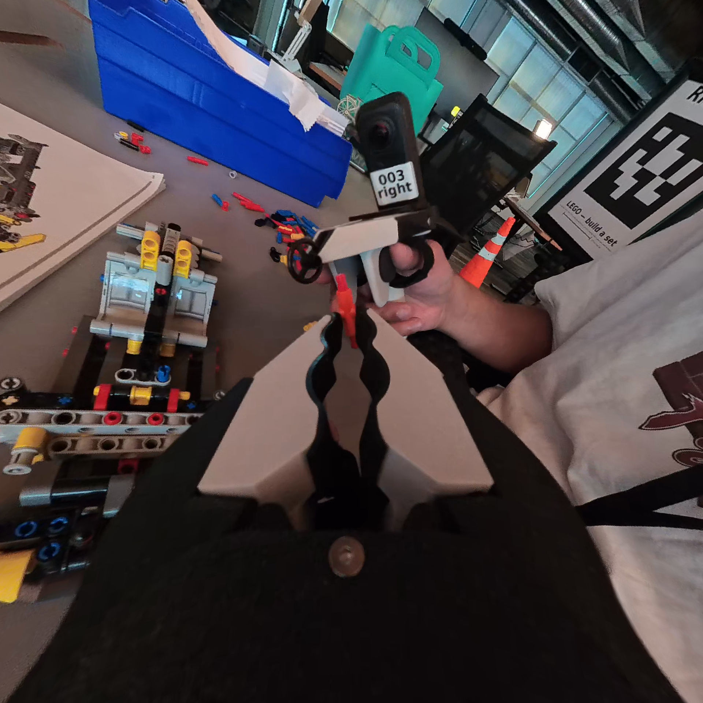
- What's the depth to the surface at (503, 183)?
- 41.3 inches
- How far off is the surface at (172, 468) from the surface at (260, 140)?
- 16.9 inches
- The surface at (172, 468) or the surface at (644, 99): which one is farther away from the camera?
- the surface at (644, 99)
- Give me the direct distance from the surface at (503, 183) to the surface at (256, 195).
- 40.0 inches
